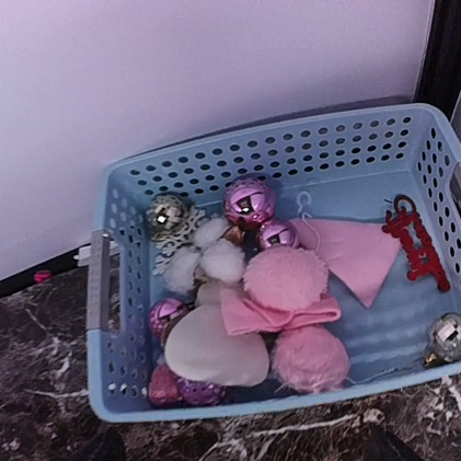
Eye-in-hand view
- If a printed copy of the photo were rotated by 180 degrees twice, where would the red glitter word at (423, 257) be, left or right?
- right
- Would the right arm have the shorter reach to the red glitter word, if arms stood at the photo's left and right edges?
- yes
- Suppose someone pokes the blue basket at (359, 158) so it slides right in the picture; does it go toward the centre or away from the centre of the frame?
- away from the centre
- Drag the pink pompom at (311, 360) horizontally toward the nearest side edge of the frame. Which of its sides is at the back, left or right?
- left
- With y measured upward from the image's bottom edge, which of the red glitter word or the pink pompom comes first when sorting by y ascending?
- the pink pompom
